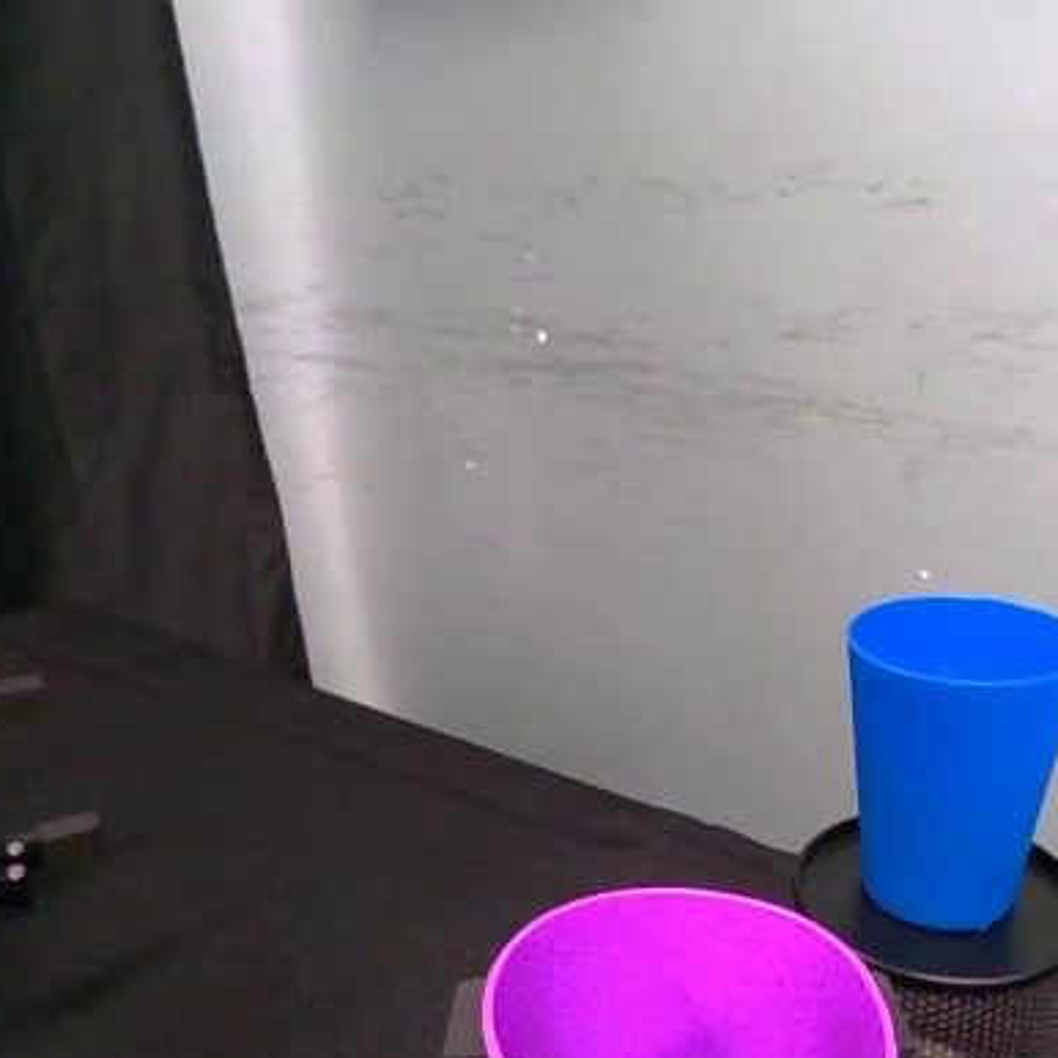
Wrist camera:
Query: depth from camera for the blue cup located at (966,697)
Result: 26.7 centimetres
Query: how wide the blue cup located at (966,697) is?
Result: 5.1 centimetres
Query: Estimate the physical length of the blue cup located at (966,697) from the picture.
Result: 9.5 centimetres
